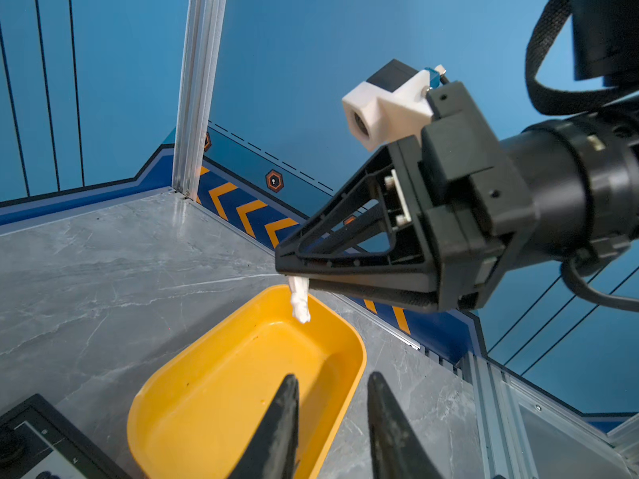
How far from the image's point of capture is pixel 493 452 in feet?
1.248

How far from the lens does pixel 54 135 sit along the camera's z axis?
0.424 metres

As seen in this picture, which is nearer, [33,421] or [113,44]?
[33,421]

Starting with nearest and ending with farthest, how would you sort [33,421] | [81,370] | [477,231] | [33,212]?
[477,231]
[33,421]
[81,370]
[33,212]

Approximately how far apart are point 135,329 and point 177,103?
1.443ft

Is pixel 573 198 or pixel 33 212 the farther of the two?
pixel 33 212

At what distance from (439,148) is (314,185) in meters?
0.471

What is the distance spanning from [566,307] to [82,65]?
0.849 meters

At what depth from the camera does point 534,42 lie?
11.5 cm

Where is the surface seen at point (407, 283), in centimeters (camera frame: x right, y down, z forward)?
(3.7, 1.7, 11.0)

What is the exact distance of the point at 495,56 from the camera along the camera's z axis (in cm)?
36.6

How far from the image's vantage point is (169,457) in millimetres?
259

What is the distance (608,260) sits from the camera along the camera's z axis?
0.322 feet

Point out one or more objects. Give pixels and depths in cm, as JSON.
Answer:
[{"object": "yellow tray", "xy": [168, 394], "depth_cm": 27.6}]

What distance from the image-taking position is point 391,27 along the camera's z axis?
40.6 cm

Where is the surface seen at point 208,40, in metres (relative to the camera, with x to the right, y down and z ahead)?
(-0.211, -0.356, 0.521)

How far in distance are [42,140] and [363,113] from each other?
1.656 feet

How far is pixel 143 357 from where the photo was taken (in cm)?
32.5
